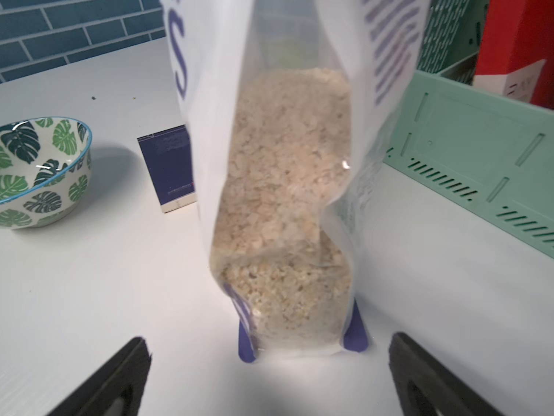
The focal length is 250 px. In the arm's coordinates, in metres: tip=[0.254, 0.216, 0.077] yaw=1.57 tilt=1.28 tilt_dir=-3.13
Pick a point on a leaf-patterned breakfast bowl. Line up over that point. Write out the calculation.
Leaf-patterned breakfast bowl: pixel (11, 178)
Going straight down, the gripper lands at: (266, 391)
Offset right in the image: about -0.248 m
Offset up in the image: about 0.155 m
Image right, in the arm's axes = (cos(yaw), sin(yaw)) = (cos(1.57), sin(1.57)) = (0.001, 1.000)
Image up, in the arm's axes = (-sin(yaw), cos(yaw)) = (-1.000, 0.001)
Move = offset right * image right + offset up * image up = -0.248 * (0.001, 1.000) + 0.155 * (-1.000, 0.001) = (-0.155, -0.248) m
New position = tip + move = (0.254, 0.216) + (-0.155, -0.248) = (0.099, -0.032) m
Length of the move = sqrt((-0.155)^2 + (-0.248)^2) = 0.292 m
Lined up to begin with (within 0.02 m)? 0.292 >= 0.02, so no
